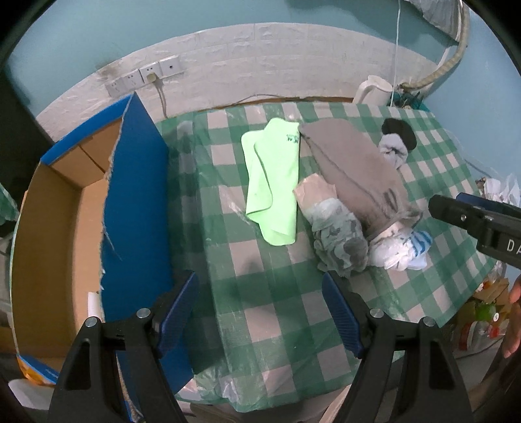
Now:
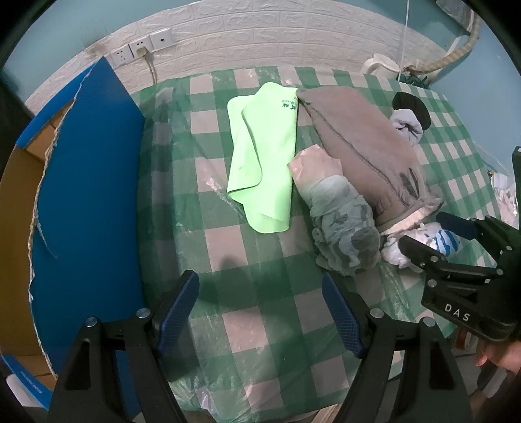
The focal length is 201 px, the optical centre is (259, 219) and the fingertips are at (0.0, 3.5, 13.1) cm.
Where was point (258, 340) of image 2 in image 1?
[273, 331]
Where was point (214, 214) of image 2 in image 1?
[236, 231]
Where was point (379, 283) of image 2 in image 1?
[371, 283]
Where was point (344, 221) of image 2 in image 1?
[338, 233]
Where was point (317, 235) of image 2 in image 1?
[318, 245]
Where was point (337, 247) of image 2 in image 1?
[333, 253]
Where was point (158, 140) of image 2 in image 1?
[184, 169]
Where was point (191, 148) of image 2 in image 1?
[214, 177]
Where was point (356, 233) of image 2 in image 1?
[347, 241]
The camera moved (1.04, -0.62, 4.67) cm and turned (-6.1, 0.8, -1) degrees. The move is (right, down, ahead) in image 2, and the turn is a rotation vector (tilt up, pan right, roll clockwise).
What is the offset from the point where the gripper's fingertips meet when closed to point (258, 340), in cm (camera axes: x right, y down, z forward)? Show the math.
Match in image 1: (273, 331)
Lens distortion: noticeable, but triangulation still works here
With the camera's turn undone = (273, 331) rotated by (6.1, -0.8, 1) degrees = (268, 305)
Disparity in y = 305 - 340 = -35 px
Pixels from centre = 305 - 219 = 86 px
Depth = (focal length * move down - pixels from centre * move ahead) / disparity = (201 * (-0.62) - 86 * 4.67) / (-35) = (-124.62 - 401.62) / (-35) = -526.24 / (-35) = 15.0 cm
Right of the camera: about -0.1 cm
Down from the camera: about 10.4 cm
Offset = (right, down, depth) - fingertips = (-0.1, 10.4, 15.0) - (0.0, 3.5, 13.1) = (-0.1, 6.9, 1.9) cm
Between the fingers? no
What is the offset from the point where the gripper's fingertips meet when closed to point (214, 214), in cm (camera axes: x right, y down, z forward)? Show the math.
Match in image 1: (236, 231)
Lens distortion: small
With the camera's turn undone = (236, 231) rotated by (6.1, -0.8, 1) degrees = (233, 209)
Disparity in x = 233 - 214 = 19 px
Pixels from centre = 233 - 259 = -26 px
Depth = (focal length * move right - pixels from centre * move ahead) / disparity = (201 * 1.04 - (-26) * 4.67) / 19 = (209.04 - (-121.42)) / 19 = 330.46 / 19 = 17.4 cm
Right of the camera = (x - centre x) * depth / focal length = (214 - 259) * 17.4 / 201 = -3.9 cm
Down from the camera = (y - centre y) * depth / focal length = (214 - 219) * 17.4 / 201 = -0.4 cm
Offset = (right, down, depth) - fingertips = (-3.9, -0.4, 17.4) - (0.0, 3.5, 13.1) = (-3.9, -3.9, 4.3) cm
Between the fingers? no
